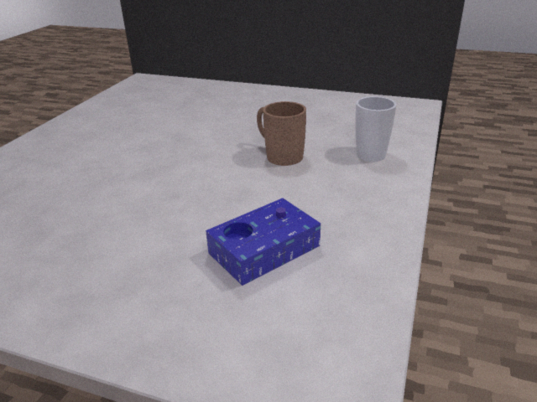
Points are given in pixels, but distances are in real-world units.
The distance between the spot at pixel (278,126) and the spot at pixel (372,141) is 0.17 m.
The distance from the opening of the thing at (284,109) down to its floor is 0.09 m.
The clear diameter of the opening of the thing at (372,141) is 0.06 m.
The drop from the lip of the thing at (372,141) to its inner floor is 0.09 m.
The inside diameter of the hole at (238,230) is 0.04 m.
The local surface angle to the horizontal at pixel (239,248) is 0 deg.
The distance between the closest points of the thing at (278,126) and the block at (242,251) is 0.17 m.
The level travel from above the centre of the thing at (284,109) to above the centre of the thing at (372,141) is 0.16 m.
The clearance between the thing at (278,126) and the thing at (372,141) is 0.09 m.
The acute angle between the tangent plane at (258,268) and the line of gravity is 0 deg.
